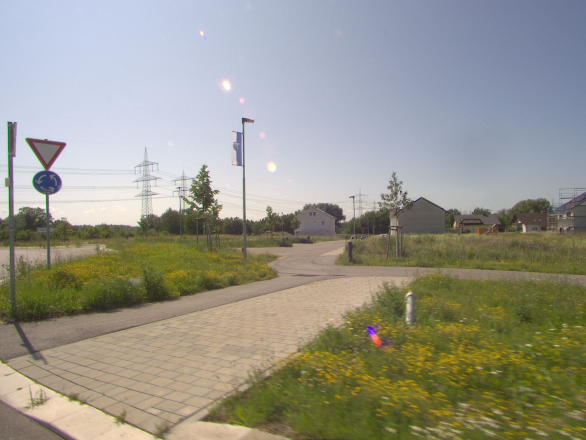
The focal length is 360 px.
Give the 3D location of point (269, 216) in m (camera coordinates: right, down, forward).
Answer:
(-2.87, -0.45, 44.15)

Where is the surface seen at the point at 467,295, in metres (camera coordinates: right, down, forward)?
(3.92, 1.62, 7.80)

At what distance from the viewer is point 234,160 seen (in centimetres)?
1664

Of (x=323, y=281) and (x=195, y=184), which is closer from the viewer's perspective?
(x=323, y=281)

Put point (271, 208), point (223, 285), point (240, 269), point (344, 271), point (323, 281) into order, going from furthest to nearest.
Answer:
point (271, 208) > point (344, 271) > point (240, 269) > point (323, 281) > point (223, 285)

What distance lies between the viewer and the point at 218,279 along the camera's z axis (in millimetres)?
10330

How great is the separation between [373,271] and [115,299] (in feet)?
29.6

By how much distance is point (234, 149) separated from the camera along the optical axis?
16.7 m

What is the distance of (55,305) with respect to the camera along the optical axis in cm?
654

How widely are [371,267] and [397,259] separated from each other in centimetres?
241

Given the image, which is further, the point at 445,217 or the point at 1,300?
the point at 445,217

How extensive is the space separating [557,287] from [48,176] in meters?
12.6

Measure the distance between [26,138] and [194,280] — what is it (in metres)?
5.29

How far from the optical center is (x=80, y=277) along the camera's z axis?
8.57 m

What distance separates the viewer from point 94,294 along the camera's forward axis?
7.22 metres

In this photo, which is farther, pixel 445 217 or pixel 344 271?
pixel 445 217

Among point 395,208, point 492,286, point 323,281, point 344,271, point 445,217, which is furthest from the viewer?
point 445,217

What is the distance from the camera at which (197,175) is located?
61.9 ft

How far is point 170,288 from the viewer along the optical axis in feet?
27.9

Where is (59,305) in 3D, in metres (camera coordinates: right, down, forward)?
(-4.16, 1.47, 6.69)

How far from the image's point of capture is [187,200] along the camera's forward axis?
19352mm

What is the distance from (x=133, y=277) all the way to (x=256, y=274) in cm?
460

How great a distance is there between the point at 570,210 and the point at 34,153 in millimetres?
85833
